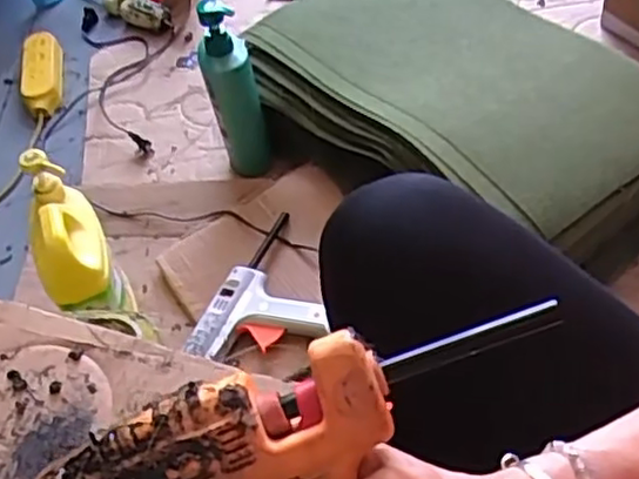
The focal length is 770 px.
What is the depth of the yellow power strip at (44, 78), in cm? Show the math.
Edge pixels: (42, 31), (42, 114)
Physical size ≈ 14.0 cm
Size in pixels = 114 - 31 = 83 px
Depth = focal length · physical size / size in pixels = 770 · 14.0 / 83 = 129.9 cm
